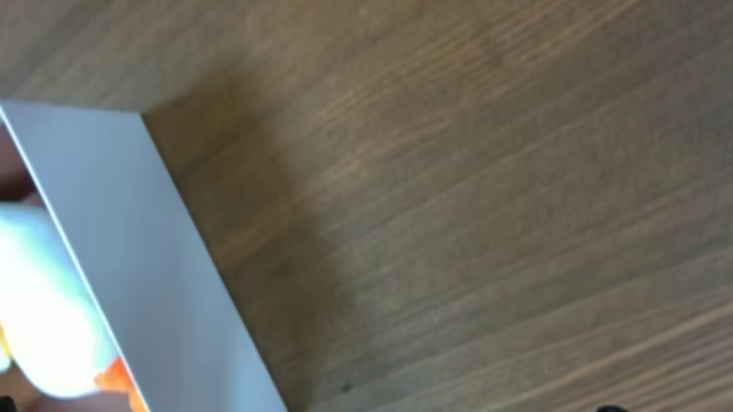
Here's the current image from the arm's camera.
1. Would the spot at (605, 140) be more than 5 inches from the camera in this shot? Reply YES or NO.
YES
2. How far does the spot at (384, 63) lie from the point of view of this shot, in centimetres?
26.5 centimetres
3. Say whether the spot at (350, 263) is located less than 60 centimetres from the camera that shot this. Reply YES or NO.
YES
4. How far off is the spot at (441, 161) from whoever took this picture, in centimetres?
26.2 centimetres
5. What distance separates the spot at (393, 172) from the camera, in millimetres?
268 millimetres
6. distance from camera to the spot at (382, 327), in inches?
10.8 inches
